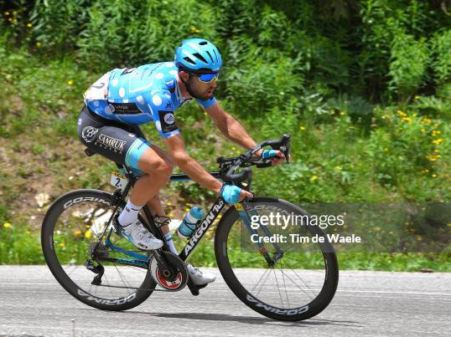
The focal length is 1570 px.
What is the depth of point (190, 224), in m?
11.562
